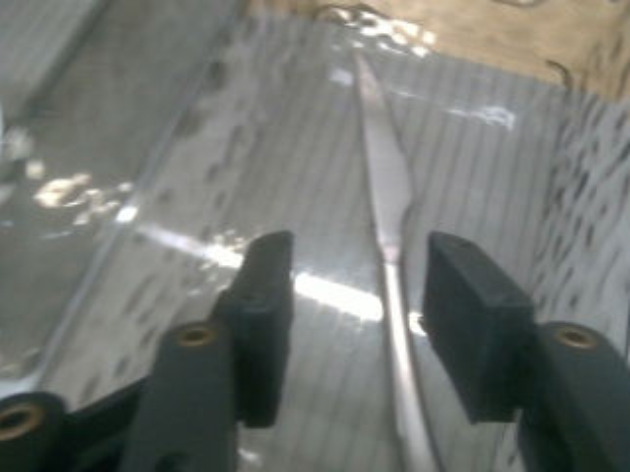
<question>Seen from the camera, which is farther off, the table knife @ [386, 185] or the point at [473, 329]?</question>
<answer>Between the table knife @ [386, 185] and the point at [473, 329], the more distant from the lens is the table knife @ [386, 185].</answer>
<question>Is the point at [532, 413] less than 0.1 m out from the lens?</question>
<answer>Yes</answer>
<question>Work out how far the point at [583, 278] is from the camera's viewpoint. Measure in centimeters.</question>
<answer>The point at [583, 278] lies at roughly 15.4 cm from the camera.</answer>
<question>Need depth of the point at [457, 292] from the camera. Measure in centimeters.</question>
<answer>The depth of the point at [457, 292] is 8.1 cm.</answer>
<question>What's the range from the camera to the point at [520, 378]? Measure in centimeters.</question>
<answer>The point at [520, 378] lies at roughly 7.3 cm from the camera.</answer>
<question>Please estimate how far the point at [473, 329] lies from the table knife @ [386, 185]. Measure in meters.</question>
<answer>The direct distance between the point at [473, 329] and the table knife @ [386, 185] works out to 0.146 m.</answer>
